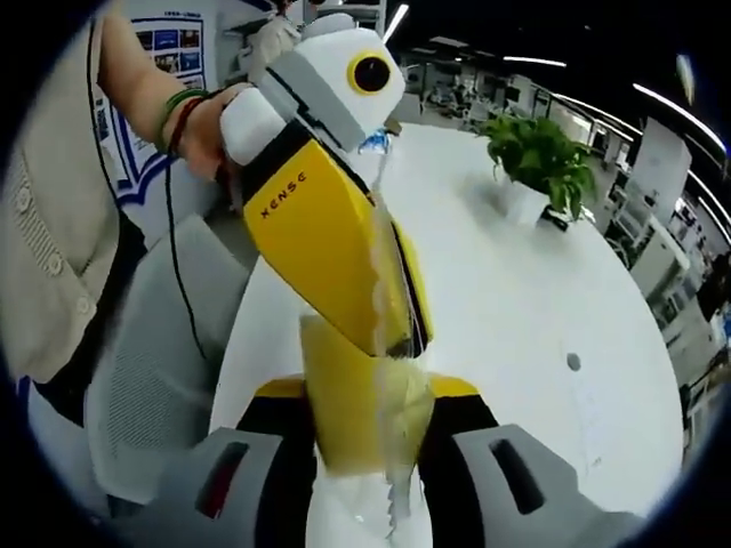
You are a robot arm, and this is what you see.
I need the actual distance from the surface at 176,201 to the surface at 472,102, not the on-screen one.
575 centimetres

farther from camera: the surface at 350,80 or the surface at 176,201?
The surface at 176,201

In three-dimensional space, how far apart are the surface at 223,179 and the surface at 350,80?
10 centimetres

